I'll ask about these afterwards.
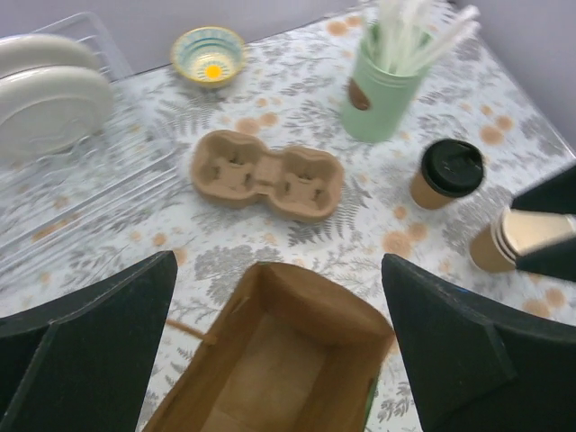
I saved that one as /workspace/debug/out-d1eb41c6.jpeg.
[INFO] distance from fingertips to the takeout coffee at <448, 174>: 39.7 cm
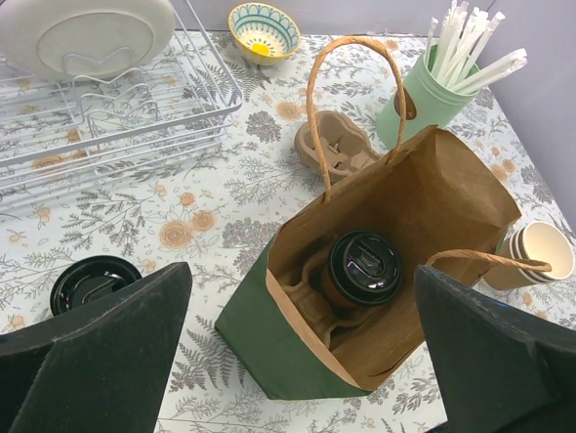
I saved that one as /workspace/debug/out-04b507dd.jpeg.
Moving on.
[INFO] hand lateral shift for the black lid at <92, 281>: left: 23.4 cm
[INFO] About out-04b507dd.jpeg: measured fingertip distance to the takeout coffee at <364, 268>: 27.6 cm
